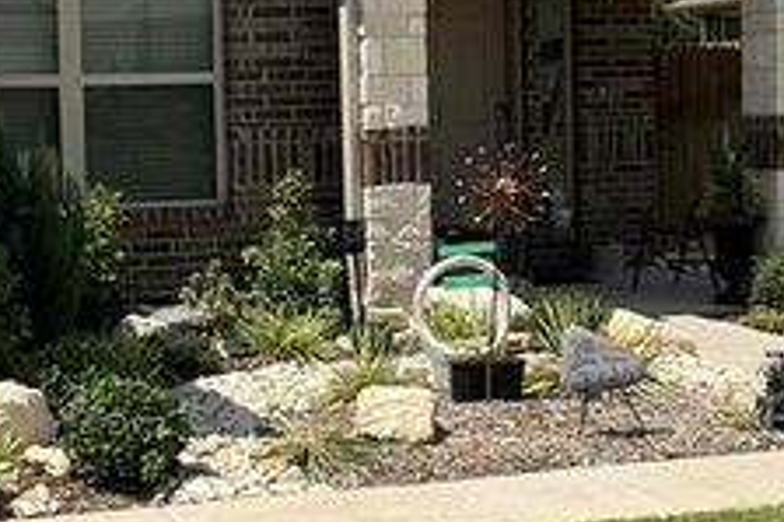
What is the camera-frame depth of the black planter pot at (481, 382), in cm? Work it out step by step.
Opposite edges: (448, 380), (524, 378)
Actual size across the view: about 40.5 cm
Size in the image = sqrt((524 - 448)^2 + (380 - 378)^2) = 76 px
Focal length: about 1750 px
Depth = focal length * actual size / size in the image = 1750 * 40.5 / 76 = 932.6 cm
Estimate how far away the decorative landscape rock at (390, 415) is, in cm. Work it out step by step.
Opposite edges: (352, 415), (437, 415)
Actual size across the view: about 40.2 cm
Size in the image = 437 - 352 = 85 px
Depth = focal length * actual size / size in the image = 1750 * 40.2 / 85 = 827.6 cm
